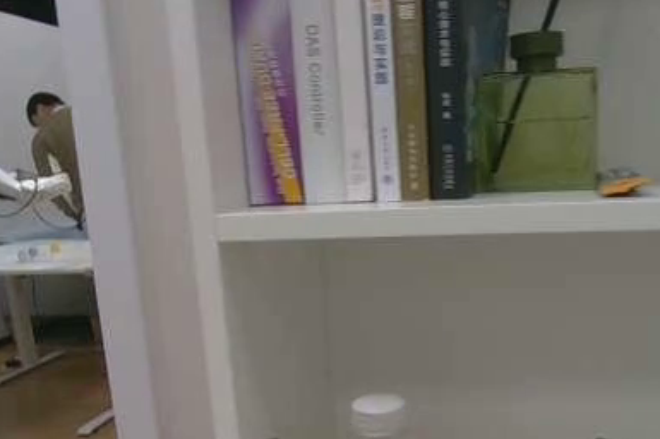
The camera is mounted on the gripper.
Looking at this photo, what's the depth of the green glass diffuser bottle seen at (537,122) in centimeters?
50.5 cm
